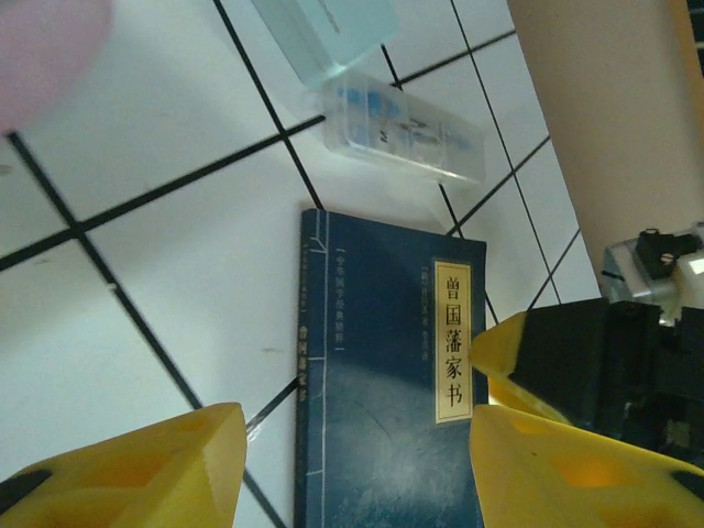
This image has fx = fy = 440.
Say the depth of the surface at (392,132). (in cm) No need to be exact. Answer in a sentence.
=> From the lens, the surface at (392,132) is about 24 cm away.
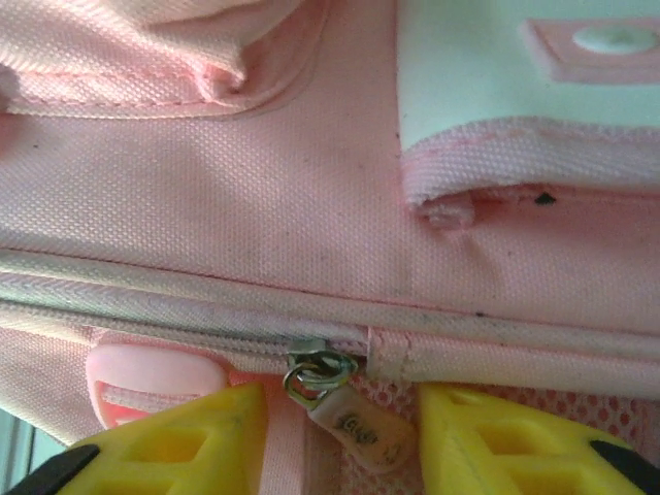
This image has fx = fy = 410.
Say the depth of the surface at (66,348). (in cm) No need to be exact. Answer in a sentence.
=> From the lens, the surface at (66,348) is about 10 cm away.
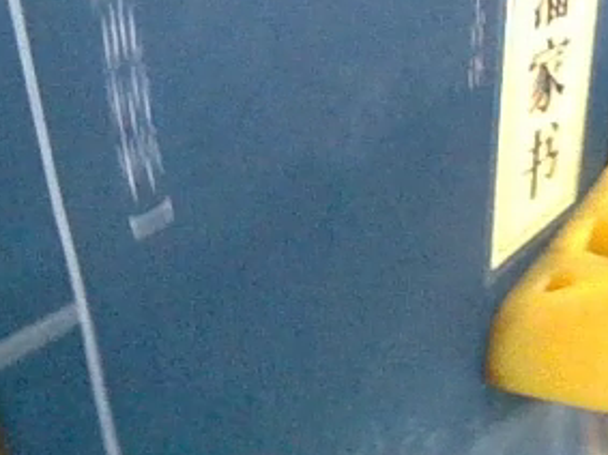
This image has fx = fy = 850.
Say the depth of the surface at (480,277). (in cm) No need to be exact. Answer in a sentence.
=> From the lens, the surface at (480,277) is about 13 cm away.
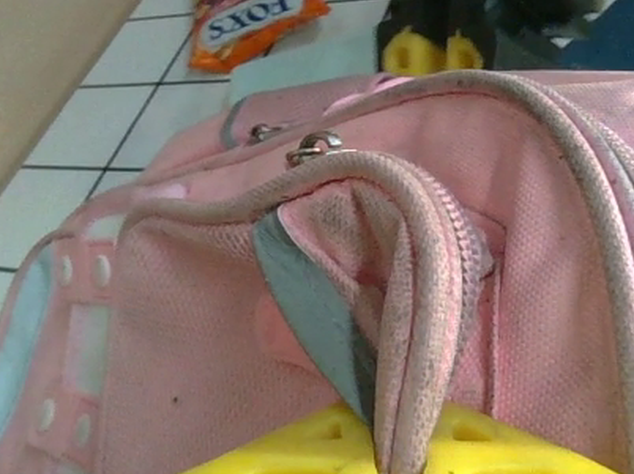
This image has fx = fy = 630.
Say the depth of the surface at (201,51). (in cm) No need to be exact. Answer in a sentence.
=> From the lens, the surface at (201,51) is about 54 cm away.
